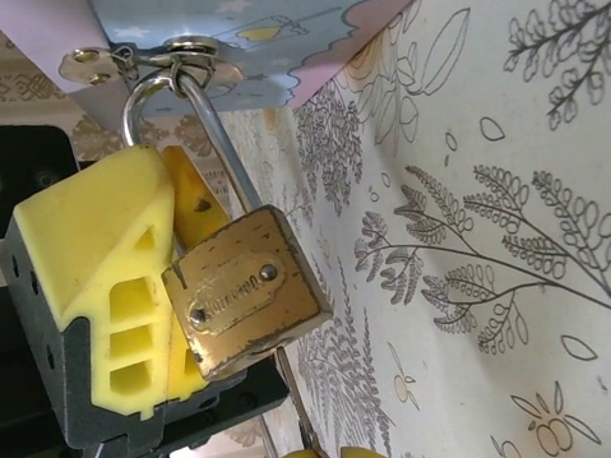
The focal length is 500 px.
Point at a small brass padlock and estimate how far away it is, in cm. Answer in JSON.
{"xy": [244, 306], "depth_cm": 9.8}
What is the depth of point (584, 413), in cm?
7.1
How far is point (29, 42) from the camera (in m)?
0.094
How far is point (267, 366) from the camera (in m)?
0.177
